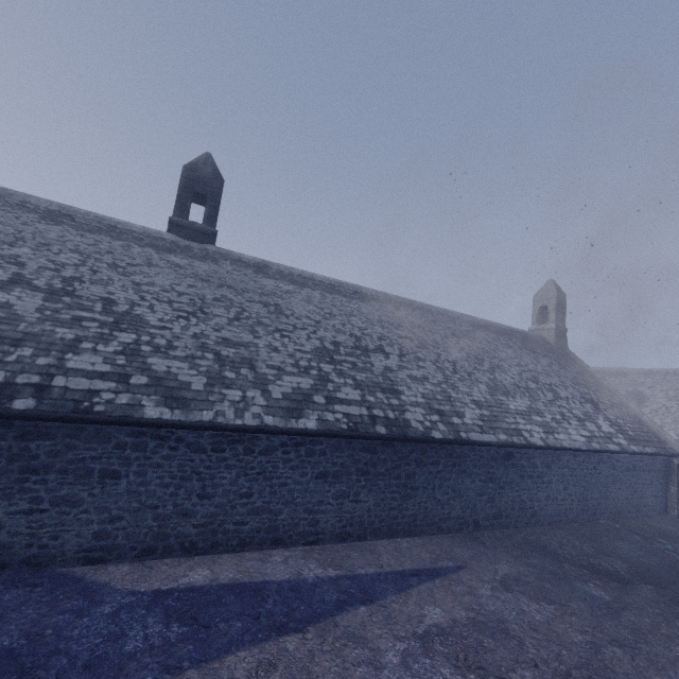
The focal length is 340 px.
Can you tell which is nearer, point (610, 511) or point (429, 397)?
point (429, 397)

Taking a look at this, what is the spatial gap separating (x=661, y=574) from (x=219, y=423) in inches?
511

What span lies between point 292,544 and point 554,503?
33.9 ft

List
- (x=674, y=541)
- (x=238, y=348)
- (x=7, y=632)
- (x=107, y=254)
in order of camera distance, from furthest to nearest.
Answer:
(x=674, y=541) > (x=107, y=254) > (x=238, y=348) > (x=7, y=632)

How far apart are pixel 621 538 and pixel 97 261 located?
66.2ft

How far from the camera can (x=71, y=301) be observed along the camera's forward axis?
28.8 ft

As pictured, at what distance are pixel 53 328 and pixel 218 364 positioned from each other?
12.2 ft

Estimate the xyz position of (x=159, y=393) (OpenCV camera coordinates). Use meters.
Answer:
(-4.07, 1.21, 7.69)

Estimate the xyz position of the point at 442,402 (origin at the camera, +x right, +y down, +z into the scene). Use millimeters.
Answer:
(3649, 2227, 11977)

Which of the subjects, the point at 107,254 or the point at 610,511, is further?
the point at 610,511

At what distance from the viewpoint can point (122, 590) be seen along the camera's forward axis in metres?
6.09

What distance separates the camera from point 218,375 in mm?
8836

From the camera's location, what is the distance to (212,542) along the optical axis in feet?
25.1

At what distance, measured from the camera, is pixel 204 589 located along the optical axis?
6410 mm

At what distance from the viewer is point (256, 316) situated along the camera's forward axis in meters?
11.8

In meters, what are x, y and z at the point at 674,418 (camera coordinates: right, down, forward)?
(25.00, 5.90, 25.36)

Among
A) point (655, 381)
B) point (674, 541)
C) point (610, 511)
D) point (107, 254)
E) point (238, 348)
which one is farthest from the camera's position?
point (655, 381)

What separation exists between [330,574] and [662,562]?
425 inches

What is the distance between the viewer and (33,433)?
21.0 feet

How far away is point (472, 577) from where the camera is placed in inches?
320

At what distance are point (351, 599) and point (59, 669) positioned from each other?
4565mm

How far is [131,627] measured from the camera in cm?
529

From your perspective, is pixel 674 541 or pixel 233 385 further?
pixel 674 541
